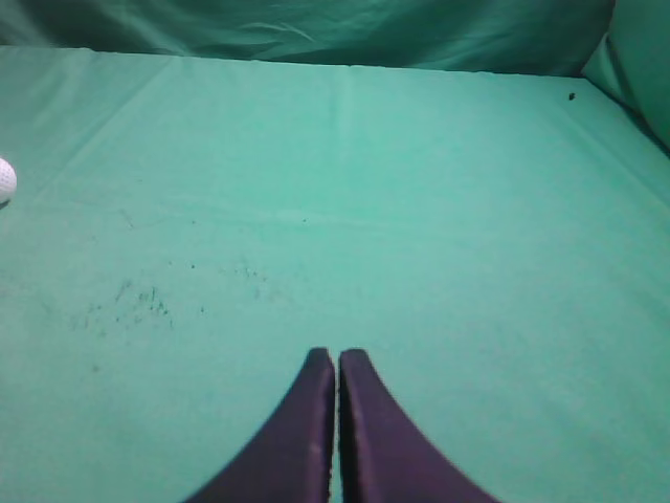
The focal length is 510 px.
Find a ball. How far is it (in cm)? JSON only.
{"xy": [4, 180], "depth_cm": 40.1}
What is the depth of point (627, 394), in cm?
28.0
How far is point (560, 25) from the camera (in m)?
0.65
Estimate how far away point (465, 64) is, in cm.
69.1
